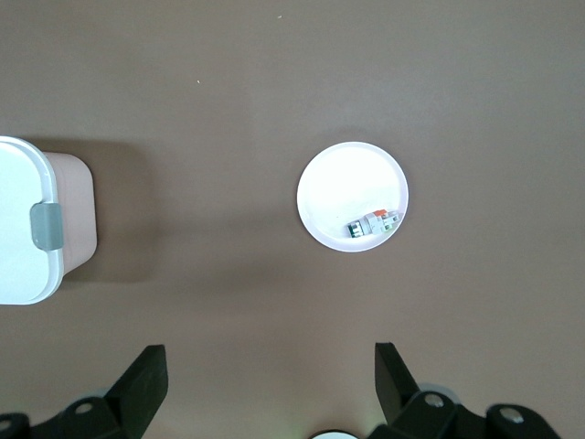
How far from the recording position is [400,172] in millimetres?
589

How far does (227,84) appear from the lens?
587 millimetres

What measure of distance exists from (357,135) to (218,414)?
596 mm

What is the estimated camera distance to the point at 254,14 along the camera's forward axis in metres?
0.566

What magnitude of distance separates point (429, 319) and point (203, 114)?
0.540 meters

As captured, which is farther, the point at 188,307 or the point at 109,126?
the point at 188,307

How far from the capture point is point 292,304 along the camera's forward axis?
649 millimetres

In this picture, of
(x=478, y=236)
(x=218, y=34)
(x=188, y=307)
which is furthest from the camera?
(x=188, y=307)

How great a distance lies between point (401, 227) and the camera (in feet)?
2.018

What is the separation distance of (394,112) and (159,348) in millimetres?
543

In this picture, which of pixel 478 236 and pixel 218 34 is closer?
pixel 218 34

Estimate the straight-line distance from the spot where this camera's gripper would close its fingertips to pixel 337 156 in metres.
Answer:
0.471

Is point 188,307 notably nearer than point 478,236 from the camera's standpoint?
No

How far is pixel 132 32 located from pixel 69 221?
32.5 centimetres

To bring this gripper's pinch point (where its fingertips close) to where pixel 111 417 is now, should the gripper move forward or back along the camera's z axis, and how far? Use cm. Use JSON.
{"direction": "back", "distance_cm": 6.4}

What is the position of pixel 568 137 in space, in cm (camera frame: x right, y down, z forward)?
(45.0, -13.7, 57.6)

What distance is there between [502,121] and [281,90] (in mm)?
368

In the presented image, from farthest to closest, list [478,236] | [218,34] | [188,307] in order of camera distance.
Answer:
1. [188,307]
2. [478,236]
3. [218,34]

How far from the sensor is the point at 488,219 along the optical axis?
0.605 m

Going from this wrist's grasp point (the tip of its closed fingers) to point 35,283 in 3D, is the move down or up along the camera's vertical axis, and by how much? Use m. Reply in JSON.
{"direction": "down", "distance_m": 0.028}

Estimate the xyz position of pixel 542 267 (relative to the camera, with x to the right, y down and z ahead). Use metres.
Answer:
(0.435, 0.082, 0.615)

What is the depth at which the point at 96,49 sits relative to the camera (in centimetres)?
58.7

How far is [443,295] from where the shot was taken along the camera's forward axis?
0.633 meters

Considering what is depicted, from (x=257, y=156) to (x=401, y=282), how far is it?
33.7cm

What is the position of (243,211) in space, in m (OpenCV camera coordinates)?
(-0.090, -0.016, 0.624)

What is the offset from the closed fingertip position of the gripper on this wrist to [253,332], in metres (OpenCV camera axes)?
(-0.066, 0.149, 0.499)

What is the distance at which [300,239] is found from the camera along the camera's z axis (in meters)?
0.627
